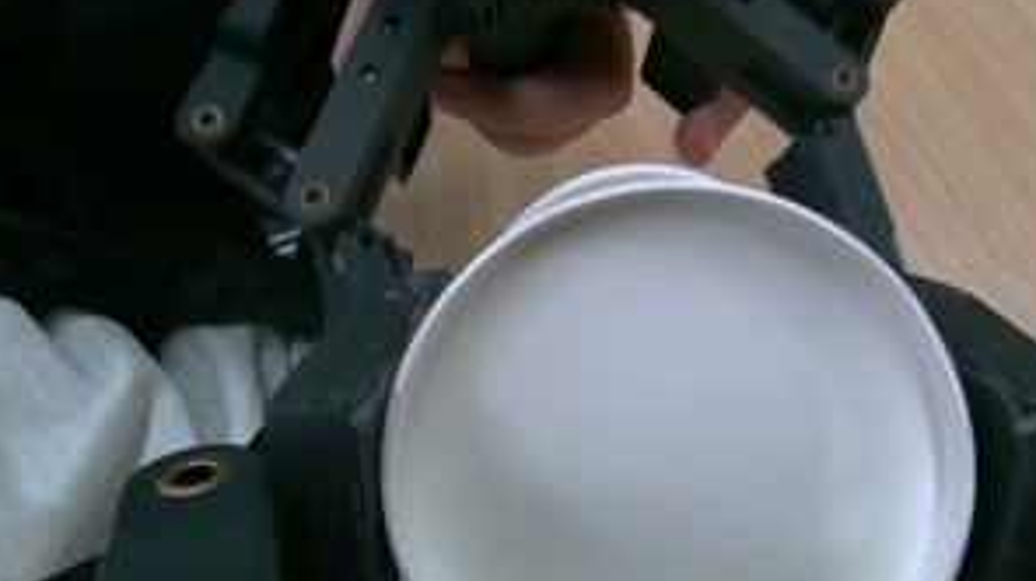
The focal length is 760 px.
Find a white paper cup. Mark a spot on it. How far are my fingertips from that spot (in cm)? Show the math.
Where the fingertips would meet: pixel (653, 344), depth: about 11.2 cm
White paper cup: pixel (680, 477), depth: about 7.5 cm
Forward = object depth - fingertip depth = 7.5 - 11.2 = -3.7 cm
Right of the fingertips: about 0.0 cm
Down from the fingertips: about 1.0 cm
Distance = sqrt(forward^2 + right^2 + down^2) = sqrt((-3.7)^2 + 0.0^2 + 1.0^2) = 3.8 cm
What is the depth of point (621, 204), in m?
0.07
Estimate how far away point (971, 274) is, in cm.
25.1
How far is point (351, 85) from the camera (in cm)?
13.0
